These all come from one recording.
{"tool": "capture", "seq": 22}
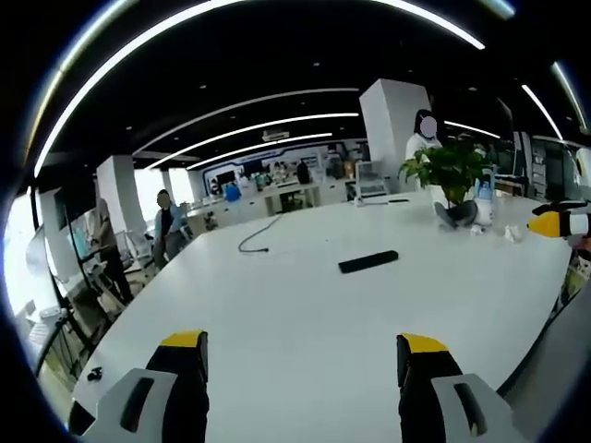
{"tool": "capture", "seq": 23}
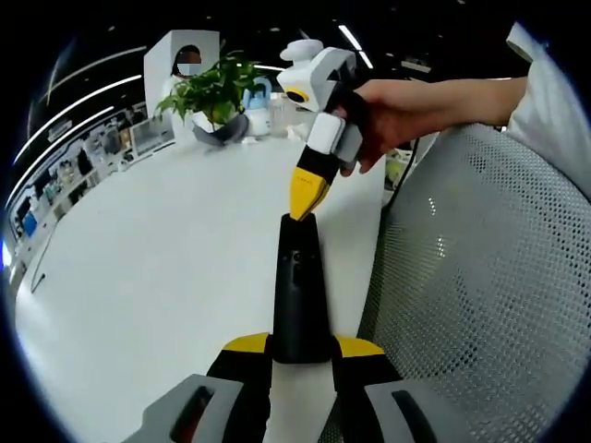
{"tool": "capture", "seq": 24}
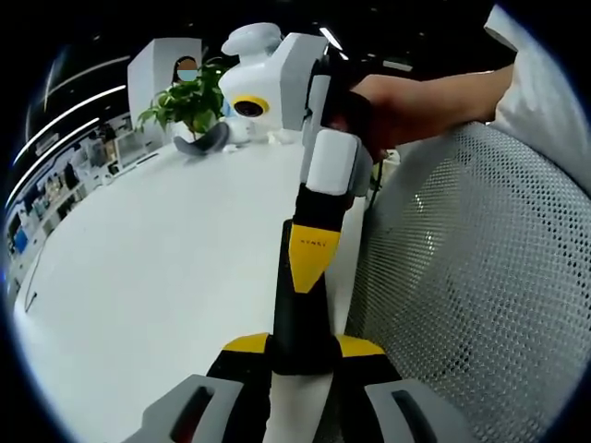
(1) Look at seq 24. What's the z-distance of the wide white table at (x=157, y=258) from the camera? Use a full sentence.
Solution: The wide white table at (x=157, y=258) lies at roughly 18 centimeters from the camera.
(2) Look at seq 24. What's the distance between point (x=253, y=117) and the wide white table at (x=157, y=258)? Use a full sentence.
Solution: Measured point to point, point (x=253, y=117) and the wide white table at (x=157, y=258) are 19 centimeters apart.
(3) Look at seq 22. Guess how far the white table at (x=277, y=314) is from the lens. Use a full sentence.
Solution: Relative to the camera, the white table at (x=277, y=314) sits at a depth of 34 centimeters.
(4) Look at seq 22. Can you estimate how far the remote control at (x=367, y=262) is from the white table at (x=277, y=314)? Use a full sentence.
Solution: Measured point to point, the white table at (x=277, y=314) and the remote control at (x=367, y=262) are 25 centimeters apart.
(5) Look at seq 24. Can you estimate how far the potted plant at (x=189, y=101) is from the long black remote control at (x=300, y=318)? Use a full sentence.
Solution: The distance of the long black remote control at (x=300, y=318) from the potted plant at (x=189, y=101) is about 63 centimeters.
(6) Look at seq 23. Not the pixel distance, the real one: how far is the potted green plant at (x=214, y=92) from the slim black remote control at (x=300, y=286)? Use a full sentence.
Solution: From the potted green plant at (x=214, y=92) to the slim black remote control at (x=300, y=286) it is 61 centimeters.
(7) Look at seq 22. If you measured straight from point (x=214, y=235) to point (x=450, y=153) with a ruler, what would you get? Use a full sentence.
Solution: The actual distance between point (x=214, y=235) and point (x=450, y=153) is close to 120 centimeters.
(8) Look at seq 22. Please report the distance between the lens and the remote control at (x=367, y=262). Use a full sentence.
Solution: The estimated depth of the remote control at (x=367, y=262) from the camera is 46 centimeters.
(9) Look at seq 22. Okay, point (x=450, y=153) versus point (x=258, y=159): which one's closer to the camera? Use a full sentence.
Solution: Comparing point (x=450, y=153) and point (x=258, y=159), the smaller distance from the camera belongs to point (x=450, y=153).
